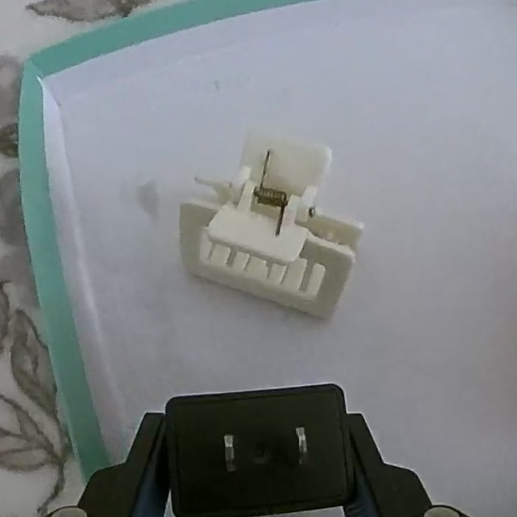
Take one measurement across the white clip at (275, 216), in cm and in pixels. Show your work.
Real size: about 4.1 cm
Edges: (214, 195), (356, 244)
Size in pixels = sqrt((356 - 214)^2 + (244 - 195)^2) = 150 px
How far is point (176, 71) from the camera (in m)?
0.186
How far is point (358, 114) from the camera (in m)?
0.177
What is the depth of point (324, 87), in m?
0.181
